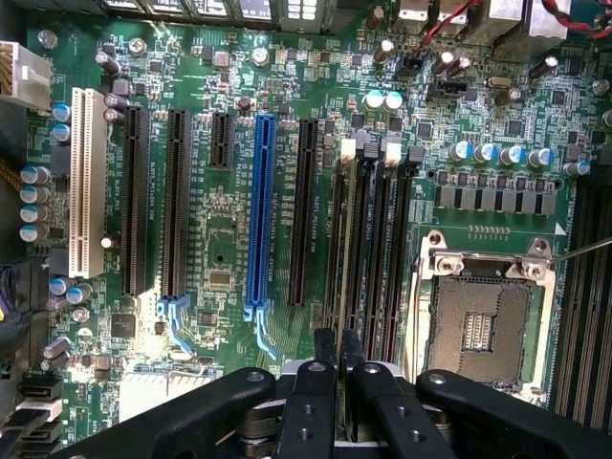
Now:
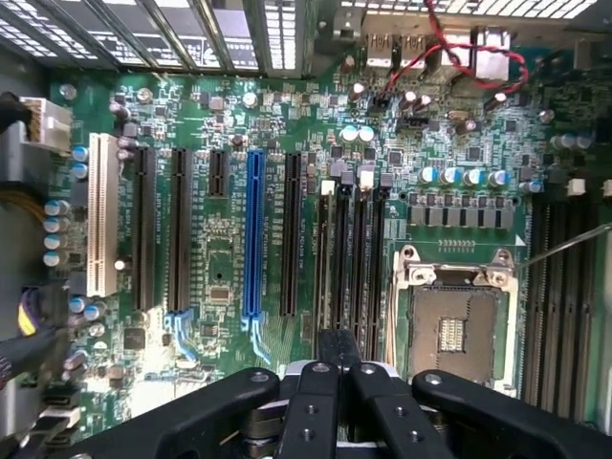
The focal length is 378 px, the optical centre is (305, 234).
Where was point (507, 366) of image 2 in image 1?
[537, 368]
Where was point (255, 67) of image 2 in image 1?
[268, 17]
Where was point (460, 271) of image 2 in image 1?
[492, 261]
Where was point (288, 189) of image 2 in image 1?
[301, 162]
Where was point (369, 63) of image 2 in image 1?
[401, 16]
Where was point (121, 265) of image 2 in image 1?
[109, 243]
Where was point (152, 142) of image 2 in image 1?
[146, 102]
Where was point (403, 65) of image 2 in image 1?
[441, 19]
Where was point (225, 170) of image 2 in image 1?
[229, 137]
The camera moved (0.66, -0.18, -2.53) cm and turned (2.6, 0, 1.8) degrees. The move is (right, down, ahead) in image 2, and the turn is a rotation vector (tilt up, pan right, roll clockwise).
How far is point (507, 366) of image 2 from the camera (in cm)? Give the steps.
Match in image 1: (537, 368)
Lens distortion: small
Corrected for the turn = (537, 368) rotated by (-2.6, 0, -1.8) degrees = (545, 380)
Shift in x = 545 − 507 = 38 px
Pixels from centre = 545 − 305 = 240 px
Depth = (focal length × move right − pixels from centre × move ahead) / shift = (378 × 0.66 − 240 × (-2.53)) / 38 = (249.48 − (-607.2)) / 38 = 856.68 / 38 = 22.5 cm
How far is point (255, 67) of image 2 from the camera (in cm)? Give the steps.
Match in image 1: (268, 17)
Lens distortion: small
Corrected for the turn = (268, 17) rotated by (-2.6, 0, -1.8) degrees = (263, 40)
Shift in y = 40 − 67 = -27 px
Pixels from centre = 40 − 234 = -194 px
Depth = (focal length × move down − pixels from centre × move ahead) / shift = (378 × (-0.18) − (-194) × (-2.53)) / (-27) = (-68.04 − 490.82) / (-27) = -558.86 / (-27) = 20.7 cm
